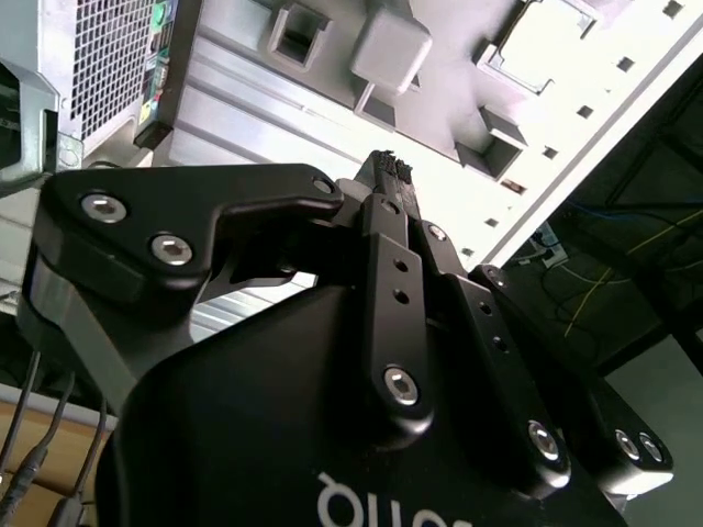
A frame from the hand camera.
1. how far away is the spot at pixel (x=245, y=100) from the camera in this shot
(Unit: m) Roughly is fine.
0.35 m.
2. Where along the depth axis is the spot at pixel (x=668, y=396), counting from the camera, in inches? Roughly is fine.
60 in.
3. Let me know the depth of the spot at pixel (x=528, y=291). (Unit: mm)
1527 mm.
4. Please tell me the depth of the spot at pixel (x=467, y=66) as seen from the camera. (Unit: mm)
318 mm.
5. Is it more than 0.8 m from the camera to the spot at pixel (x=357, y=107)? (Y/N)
N.
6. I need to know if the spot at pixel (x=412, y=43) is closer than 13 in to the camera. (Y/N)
Y.
